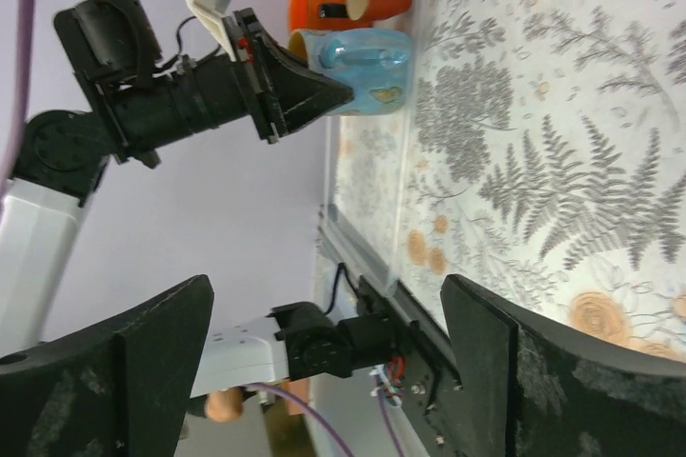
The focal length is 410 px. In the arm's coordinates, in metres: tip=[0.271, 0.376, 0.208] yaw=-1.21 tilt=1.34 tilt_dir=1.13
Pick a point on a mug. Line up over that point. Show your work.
Mug: pixel (359, 56)
Going straight down, the gripper lands at: (682, 254)
Gap right in the picture ≈ -0.235 m
Gap up in the picture ≈ 0.160 m
Picture right, in the arm's axes = (cos(yaw), sin(yaw)) = (cos(-1.21), sin(-1.21)) = (0.353, -0.936)
Picture up, in the arm's axes = (-sin(yaw), cos(yaw)) = (0.936, 0.353)
Move = gap right · picture right + gap up · picture up = -0.235 · (0.353, -0.936) + 0.160 · (0.936, 0.353) = (0.067, 0.276) m
Target = tip + move = (0.271, 0.376) + (0.067, 0.276) = (0.338, 0.652) m
Distance to move = √(0.067² + 0.276²) = 0.284 m
Already lined up (within 0.02 m)? 0.284 ≥ 0.02, so no
